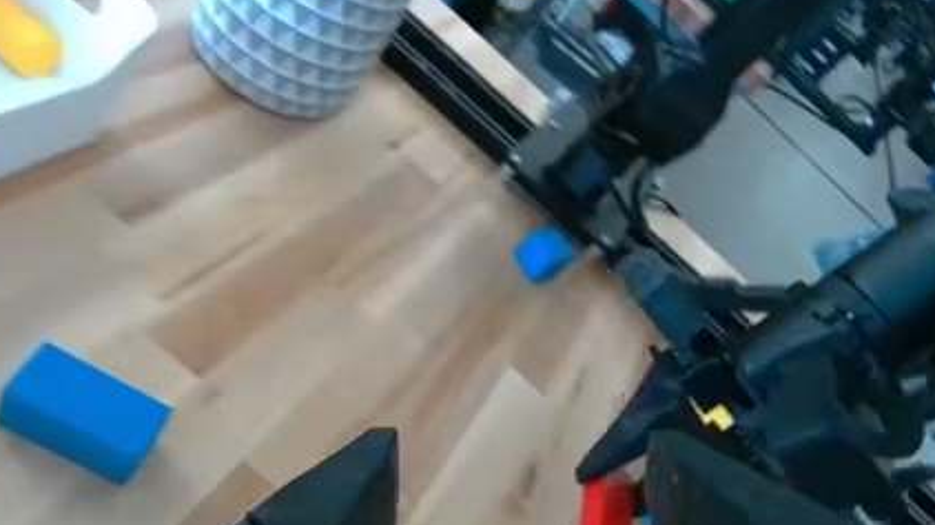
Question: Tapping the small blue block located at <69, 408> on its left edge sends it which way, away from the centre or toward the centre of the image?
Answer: Toward the centre.

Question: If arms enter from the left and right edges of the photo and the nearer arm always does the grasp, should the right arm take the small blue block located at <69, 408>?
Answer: No.

